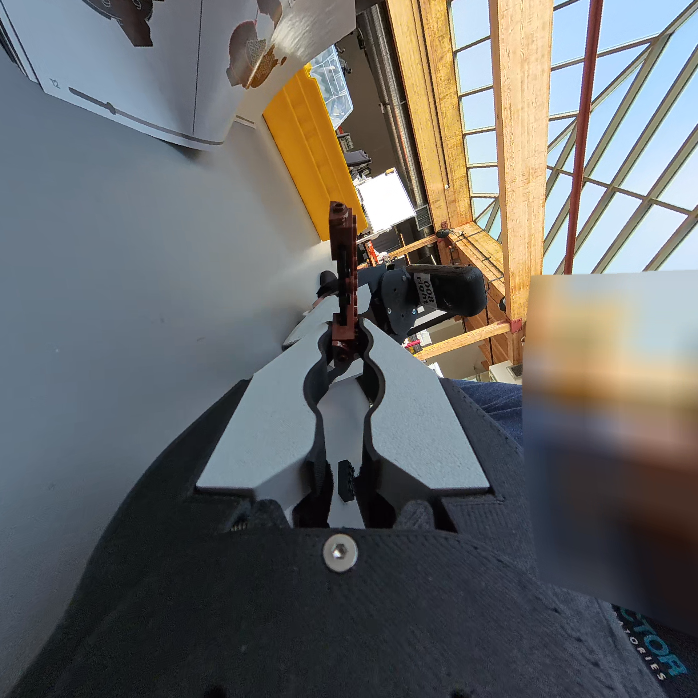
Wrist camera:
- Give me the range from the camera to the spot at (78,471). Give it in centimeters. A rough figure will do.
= 8
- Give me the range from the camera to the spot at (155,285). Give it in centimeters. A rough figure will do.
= 14
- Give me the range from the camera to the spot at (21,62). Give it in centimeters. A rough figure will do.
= 11
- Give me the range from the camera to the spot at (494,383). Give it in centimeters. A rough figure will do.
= 53
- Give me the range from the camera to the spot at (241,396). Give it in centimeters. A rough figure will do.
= 9
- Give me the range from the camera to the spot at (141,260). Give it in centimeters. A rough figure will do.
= 13
